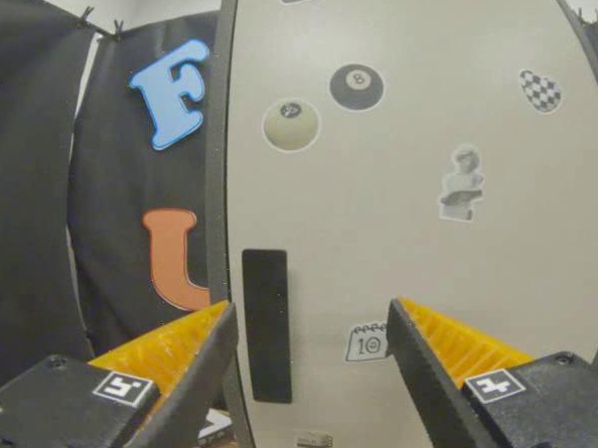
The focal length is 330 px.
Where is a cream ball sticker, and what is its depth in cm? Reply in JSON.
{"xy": [291, 124], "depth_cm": 24.3}
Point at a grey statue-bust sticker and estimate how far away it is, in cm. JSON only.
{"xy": [462, 183], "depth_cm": 22.1}
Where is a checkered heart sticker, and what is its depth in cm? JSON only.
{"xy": [540, 92], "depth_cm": 21.8}
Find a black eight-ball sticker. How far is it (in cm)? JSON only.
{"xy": [356, 87], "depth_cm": 24.1}
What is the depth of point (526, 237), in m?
0.21
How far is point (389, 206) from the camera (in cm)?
22.6
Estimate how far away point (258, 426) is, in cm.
20.7
